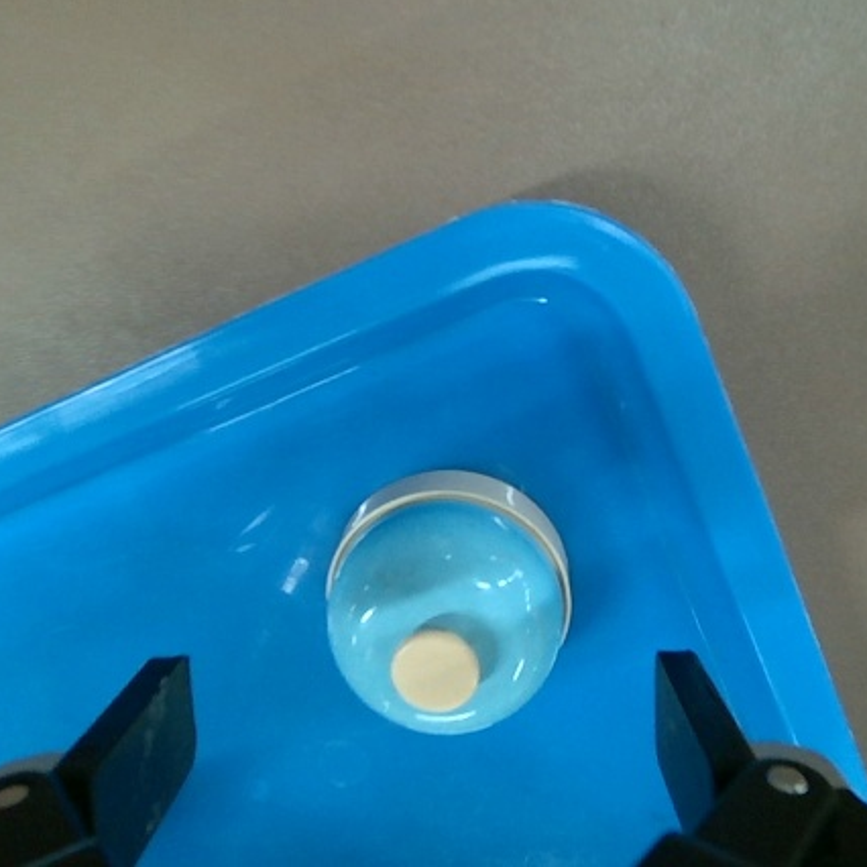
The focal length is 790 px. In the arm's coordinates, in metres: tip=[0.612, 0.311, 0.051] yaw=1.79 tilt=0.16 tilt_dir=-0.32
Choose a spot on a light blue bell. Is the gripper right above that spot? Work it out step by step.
Light blue bell: at (446, 611)
Going straight down, the gripper lands at: (429, 640)
Offset right in the picture: about 0.004 m
Offset up in the picture: about 0.003 m
Picture right, in the arm's axes = (cos(yaw), sin(yaw)) = (cos(1.79), sin(1.79)) = (-0.217, 0.976)
Picture up, in the arm's axes = (-sin(yaw), cos(yaw)) = (-0.976, -0.217)
Move = offset right * picture right + offset up * picture up = 0.004 * (-0.217, 0.976) + 0.003 * (-0.976, -0.217) = (-0.004, 0.003) m
Target = tip + move = (0.612, 0.311) + (-0.004, 0.003) = (0.608, 0.314) m
Distance to move = sqrt((-0.004)^2 + 0.003^2) = 0.005 m
Lined up (within 0.02 m)? 0.005 < 0.02, so yes
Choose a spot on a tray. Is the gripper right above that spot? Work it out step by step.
Tray: at (633, 279)
Going straight down, the gripper lands at: (429, 640)
Offset right in the picture: about 0.044 m
Offset up in the picture: about 0.077 m
Picture right, in the arm's axes = (cos(yaw), sin(yaw)) = (cos(1.79), sin(1.79)) = (-0.217, 0.976)
Picture up, in the arm's axes = (-sin(yaw), cos(yaw)) = (-0.976, -0.217)
Move = offset right * picture right + offset up * picture up = 0.044 * (-0.217, 0.976) + 0.077 * (-0.976, -0.217) = (-0.085, 0.026) m
Target = tip + move = (0.612, 0.311) + (-0.085, 0.026) = (0.527, 0.337) m
Distance to move = sqrt((-0.085)^2 + 0.026^2) = 0.089 m
Lined up (within 0.02 m)? 0.089 >= 0.02, so no
